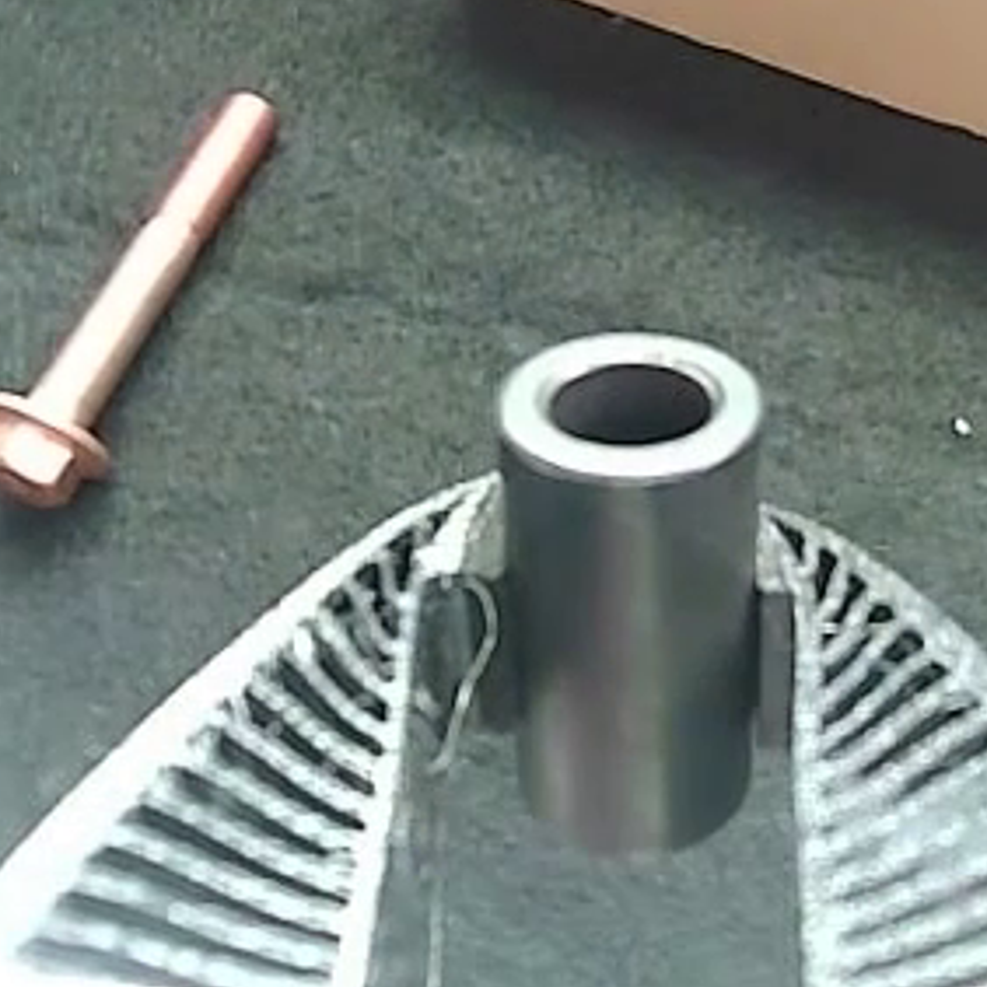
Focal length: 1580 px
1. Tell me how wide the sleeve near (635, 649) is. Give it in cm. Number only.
2.0
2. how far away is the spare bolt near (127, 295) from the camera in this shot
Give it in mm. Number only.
255
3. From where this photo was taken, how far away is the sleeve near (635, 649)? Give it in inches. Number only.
4.5
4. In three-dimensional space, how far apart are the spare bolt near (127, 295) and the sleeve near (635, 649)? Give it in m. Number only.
0.166
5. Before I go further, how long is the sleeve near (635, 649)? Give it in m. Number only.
0.040
